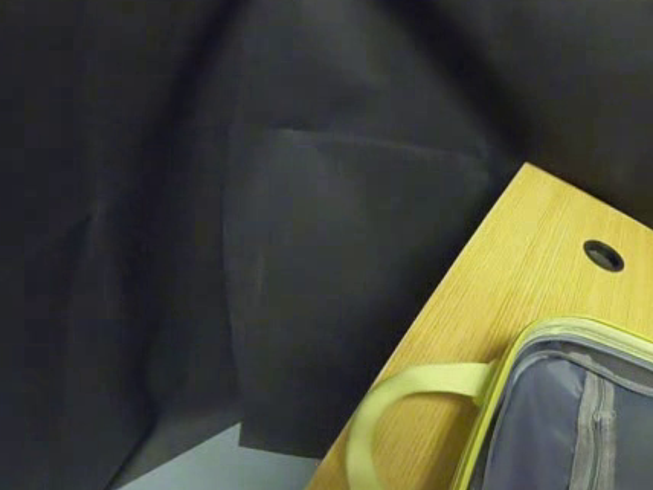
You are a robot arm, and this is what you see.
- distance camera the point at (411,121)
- 25.8 inches
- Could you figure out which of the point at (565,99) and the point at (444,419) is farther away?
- The point at (565,99)
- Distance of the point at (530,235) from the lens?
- 20.0 inches
